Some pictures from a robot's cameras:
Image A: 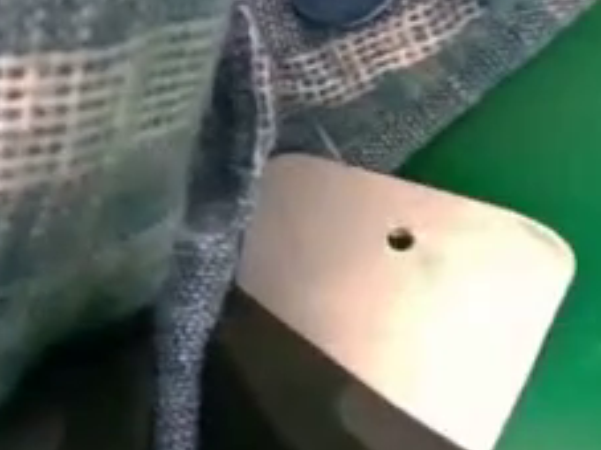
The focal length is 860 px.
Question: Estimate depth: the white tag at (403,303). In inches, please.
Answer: 4.7 in

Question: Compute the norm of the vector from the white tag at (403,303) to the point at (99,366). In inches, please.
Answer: 2.1 in

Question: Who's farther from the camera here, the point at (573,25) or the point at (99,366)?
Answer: the point at (573,25)

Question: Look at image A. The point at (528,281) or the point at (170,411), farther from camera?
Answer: the point at (528,281)

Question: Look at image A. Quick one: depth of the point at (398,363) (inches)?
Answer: 4.7 in

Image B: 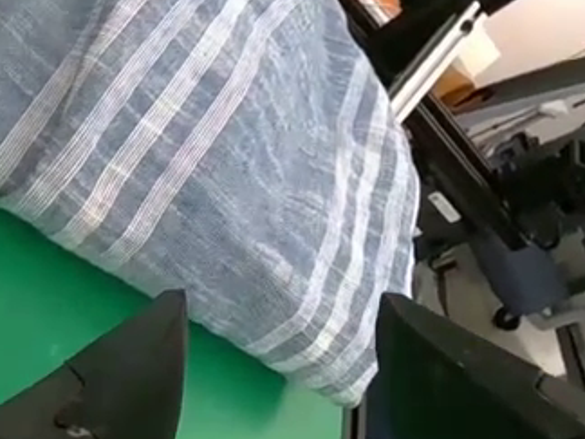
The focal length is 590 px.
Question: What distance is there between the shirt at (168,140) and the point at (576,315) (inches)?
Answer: 94.6 in

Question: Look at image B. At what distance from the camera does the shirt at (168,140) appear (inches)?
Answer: 7.6 in

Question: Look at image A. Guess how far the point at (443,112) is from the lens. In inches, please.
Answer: 4.4 in

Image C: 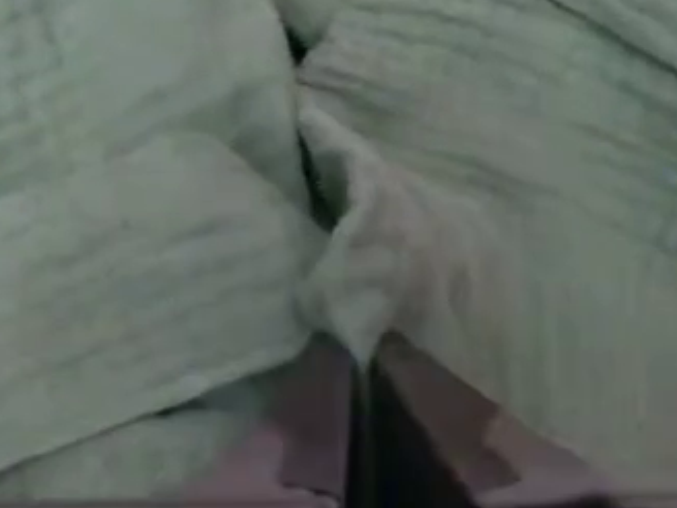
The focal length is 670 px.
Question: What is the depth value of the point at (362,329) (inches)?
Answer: 4.0 in

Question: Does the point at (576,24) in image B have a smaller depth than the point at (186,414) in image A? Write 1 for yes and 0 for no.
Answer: 0

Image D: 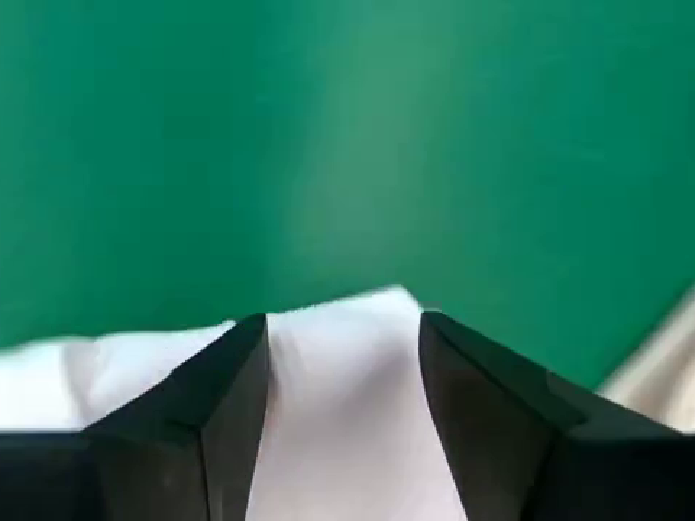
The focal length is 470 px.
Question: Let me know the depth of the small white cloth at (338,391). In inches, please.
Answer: 5.8 in

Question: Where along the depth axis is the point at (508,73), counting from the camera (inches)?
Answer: 6.1 in

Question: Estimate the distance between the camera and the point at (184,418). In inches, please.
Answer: 2.3 in

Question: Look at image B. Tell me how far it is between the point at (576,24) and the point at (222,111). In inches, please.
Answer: 121.7 in

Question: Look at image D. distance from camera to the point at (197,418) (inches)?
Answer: 2.3 in

